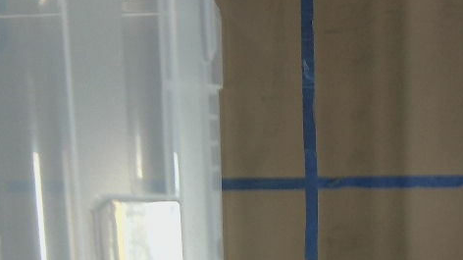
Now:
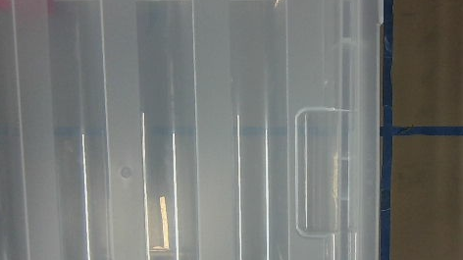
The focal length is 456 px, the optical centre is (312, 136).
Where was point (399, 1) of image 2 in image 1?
[321, 14]
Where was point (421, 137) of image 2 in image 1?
[354, 191]
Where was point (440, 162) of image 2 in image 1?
[381, 222]
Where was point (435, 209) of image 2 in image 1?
out of view
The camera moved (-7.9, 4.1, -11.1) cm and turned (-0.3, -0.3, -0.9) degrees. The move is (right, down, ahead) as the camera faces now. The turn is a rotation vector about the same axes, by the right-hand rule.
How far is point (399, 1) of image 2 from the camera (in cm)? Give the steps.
Match in image 1: (321, 14)
Lens distortion: small
Without the rotation = (321, 14) rotated by (0.3, 0.3, 0.9) degrees = (325, 12)
Shift in x = 325 − 399 = -74 px
Pixels from centre = 325 − 312 = 13 px
Depth = (focal length × move right − pixels from centre × move ahead) ÷ shift = (456 × (-7.9) − 13 × (-11.1)) ÷ (-74) = (-3602.4 − (-144.3)) ÷ (-74) = -3458.1 ÷ (-74) = 46.7 cm
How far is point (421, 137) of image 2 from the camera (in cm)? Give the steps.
Match in image 1: (354, 191)
Lens distortion: small
Without the rotation = (354, 191) rotated by (0.3, 0.3, 0.9) degrees = (356, 189)
Shift in x = 356 − 421 = -65 px
Pixels from centre = 356 − 312 = 44 px
Depth = (focal length × move right − pixels from centre × move ahead) ÷ shift = (456 × (-7.9) − 44 × (-11.1)) ÷ (-65) = (-3602.4 − (-488.4)) ÷ (-65) = -3114 ÷ (-65) = 47.9 cm
